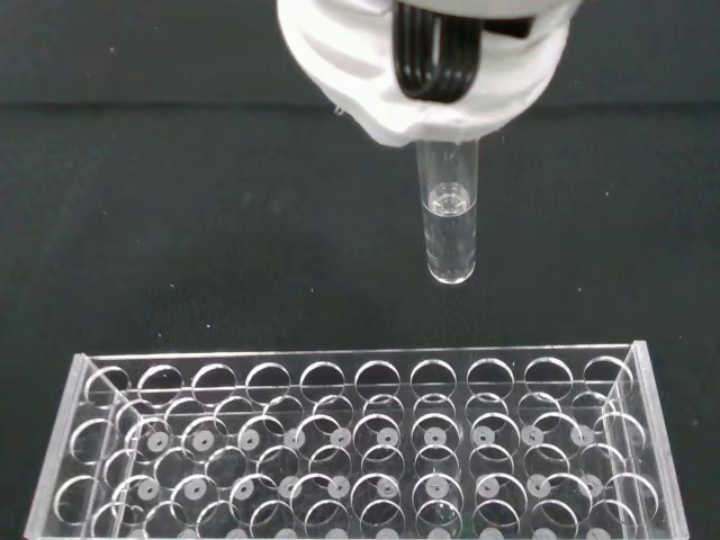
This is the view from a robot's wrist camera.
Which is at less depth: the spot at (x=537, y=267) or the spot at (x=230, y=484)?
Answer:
The spot at (x=230, y=484)
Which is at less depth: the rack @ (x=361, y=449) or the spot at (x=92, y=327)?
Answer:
The rack @ (x=361, y=449)
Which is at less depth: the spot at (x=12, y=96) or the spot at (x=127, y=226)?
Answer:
The spot at (x=127, y=226)
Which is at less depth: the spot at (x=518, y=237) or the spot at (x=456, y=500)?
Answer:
The spot at (x=456, y=500)
